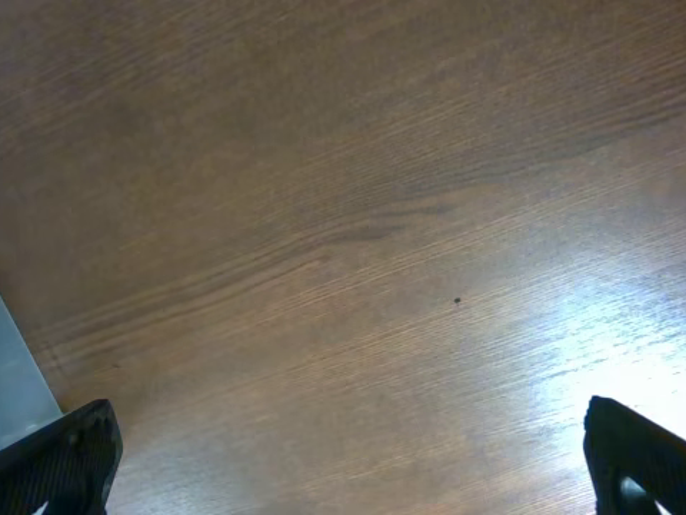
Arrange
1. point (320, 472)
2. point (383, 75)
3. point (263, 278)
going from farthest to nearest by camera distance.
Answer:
point (320, 472)
point (263, 278)
point (383, 75)

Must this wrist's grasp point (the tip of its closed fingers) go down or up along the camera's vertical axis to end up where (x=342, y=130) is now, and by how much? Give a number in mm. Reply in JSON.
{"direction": "up", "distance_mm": 126}

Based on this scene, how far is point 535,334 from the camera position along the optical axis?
1.166ft

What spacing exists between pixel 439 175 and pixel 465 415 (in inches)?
7.54

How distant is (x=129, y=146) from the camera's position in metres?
0.347

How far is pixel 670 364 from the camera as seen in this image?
0.353 meters

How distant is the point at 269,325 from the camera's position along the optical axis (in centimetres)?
36.7

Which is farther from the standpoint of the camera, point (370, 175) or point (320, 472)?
point (320, 472)

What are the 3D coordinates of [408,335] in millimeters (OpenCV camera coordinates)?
(50, 61, 362)

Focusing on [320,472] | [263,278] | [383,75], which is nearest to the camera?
[383,75]

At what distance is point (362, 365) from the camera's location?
0.368 meters

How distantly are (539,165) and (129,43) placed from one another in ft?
1.014

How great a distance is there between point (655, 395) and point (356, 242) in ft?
0.858

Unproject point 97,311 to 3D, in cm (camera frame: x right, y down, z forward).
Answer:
(-19.9, 4.3, 37.3)

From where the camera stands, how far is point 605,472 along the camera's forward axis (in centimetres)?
8.2

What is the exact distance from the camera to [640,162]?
328 mm

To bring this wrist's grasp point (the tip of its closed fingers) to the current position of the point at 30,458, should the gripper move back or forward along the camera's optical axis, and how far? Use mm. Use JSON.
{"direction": "back", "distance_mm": 25}

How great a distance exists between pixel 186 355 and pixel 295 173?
0.563 ft

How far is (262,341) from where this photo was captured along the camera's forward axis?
37.0 cm

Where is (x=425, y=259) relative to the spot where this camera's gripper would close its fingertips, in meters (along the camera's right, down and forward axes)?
(0.062, -0.033, 0.255)

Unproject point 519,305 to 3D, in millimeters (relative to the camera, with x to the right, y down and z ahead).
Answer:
(134, 36, 352)

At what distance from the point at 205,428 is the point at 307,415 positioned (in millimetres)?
88

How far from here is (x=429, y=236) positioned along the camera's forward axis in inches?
13.63

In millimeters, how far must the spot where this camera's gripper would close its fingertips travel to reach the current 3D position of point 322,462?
323

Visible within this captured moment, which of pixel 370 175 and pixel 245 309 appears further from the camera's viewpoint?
pixel 245 309

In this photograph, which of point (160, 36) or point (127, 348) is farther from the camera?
point (127, 348)

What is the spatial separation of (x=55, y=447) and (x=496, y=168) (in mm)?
318
